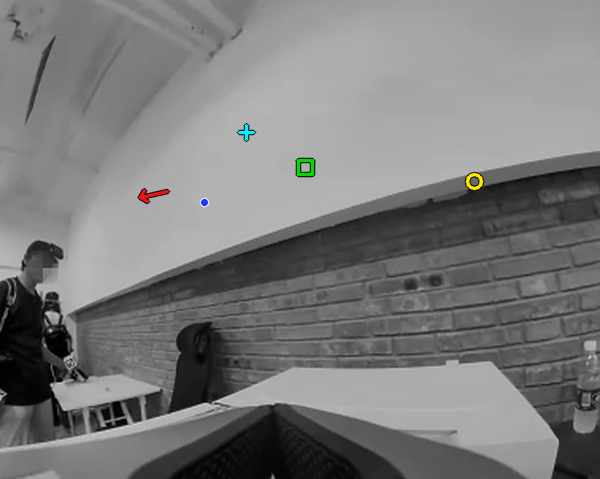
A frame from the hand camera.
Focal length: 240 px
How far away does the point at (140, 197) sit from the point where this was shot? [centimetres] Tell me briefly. That's 147.7 centimetres.
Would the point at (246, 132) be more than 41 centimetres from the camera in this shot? Yes
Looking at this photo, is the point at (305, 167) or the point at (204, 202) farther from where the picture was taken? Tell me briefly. I'd go with the point at (204, 202).
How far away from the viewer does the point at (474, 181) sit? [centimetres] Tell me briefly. 56.9 centimetres, roughly.
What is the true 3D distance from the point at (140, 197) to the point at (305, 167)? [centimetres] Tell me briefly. They're about 130.6 centimetres apart.
